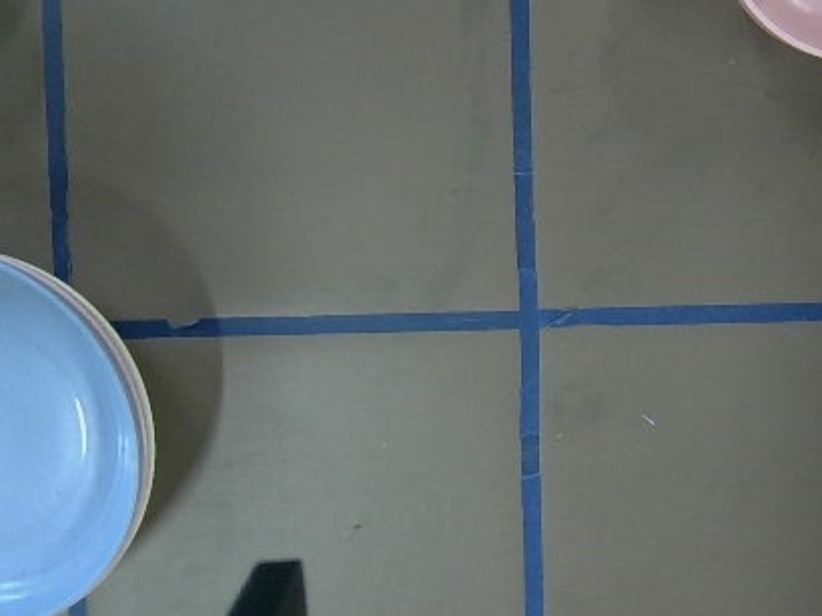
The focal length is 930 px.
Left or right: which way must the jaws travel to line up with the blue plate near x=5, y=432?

Left

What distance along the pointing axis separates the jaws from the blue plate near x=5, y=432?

Approx. 326 millimeters

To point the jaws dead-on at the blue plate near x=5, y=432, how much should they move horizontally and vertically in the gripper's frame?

Left 284 millimeters and down 74 millimeters

